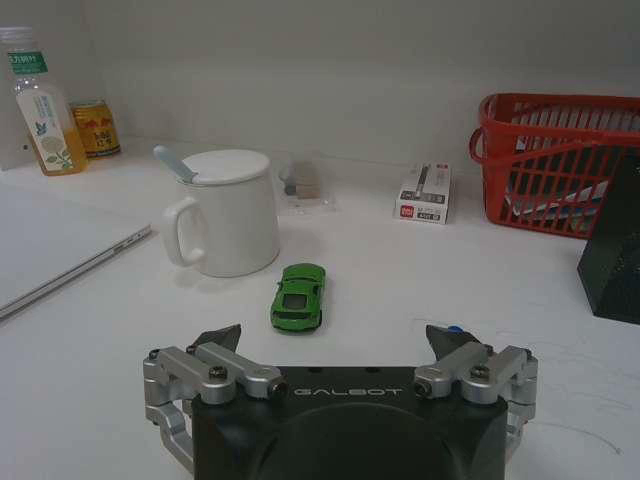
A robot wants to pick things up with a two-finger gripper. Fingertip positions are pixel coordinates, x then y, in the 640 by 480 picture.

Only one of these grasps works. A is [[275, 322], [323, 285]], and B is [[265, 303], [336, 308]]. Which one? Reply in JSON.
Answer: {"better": "B", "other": "too_narrow"}

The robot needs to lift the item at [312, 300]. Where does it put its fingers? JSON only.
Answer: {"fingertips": [[267, 300], [335, 305]]}

